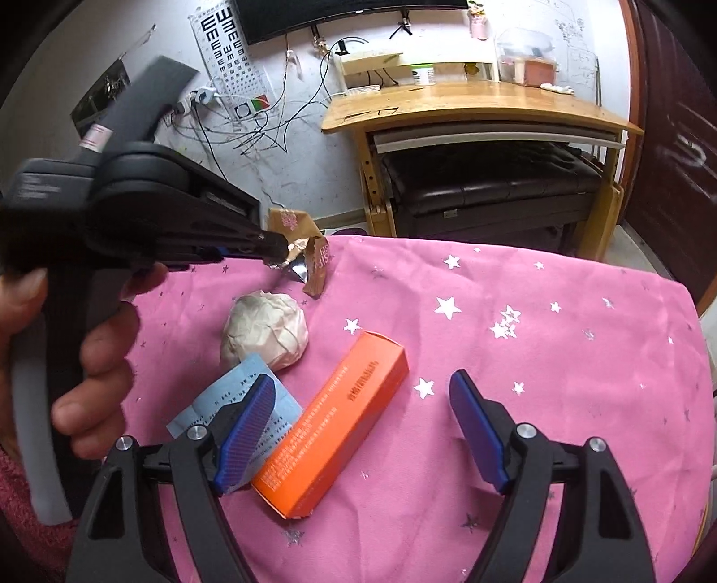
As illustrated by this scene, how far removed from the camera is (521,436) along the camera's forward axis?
0.067 metres

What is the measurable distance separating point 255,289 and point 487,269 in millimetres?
171

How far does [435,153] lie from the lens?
899 mm

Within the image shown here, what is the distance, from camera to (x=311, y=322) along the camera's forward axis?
0.566 ft

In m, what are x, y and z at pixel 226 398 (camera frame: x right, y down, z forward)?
(-0.066, 0.045, 0.118)

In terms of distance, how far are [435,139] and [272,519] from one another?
0.760 metres

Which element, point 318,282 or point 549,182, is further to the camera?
point 549,182

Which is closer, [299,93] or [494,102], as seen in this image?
[494,102]

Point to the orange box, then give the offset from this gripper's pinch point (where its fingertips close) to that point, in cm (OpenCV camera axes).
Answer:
[341,426], offset (-0.9, 1.2, -2.6)

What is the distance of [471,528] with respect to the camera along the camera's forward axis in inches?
3.21

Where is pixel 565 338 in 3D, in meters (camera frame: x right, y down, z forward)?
(0.115, 0.018, 0.121)

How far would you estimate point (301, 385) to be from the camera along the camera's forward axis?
5.76 inches

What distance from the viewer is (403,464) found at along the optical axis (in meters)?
0.109

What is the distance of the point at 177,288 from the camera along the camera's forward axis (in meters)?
0.246

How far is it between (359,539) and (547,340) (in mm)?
138

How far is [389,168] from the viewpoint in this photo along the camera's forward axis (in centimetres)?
89.9

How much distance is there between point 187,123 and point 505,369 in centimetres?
158.1

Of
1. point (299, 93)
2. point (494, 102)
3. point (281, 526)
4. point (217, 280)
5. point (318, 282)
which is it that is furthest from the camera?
point (299, 93)
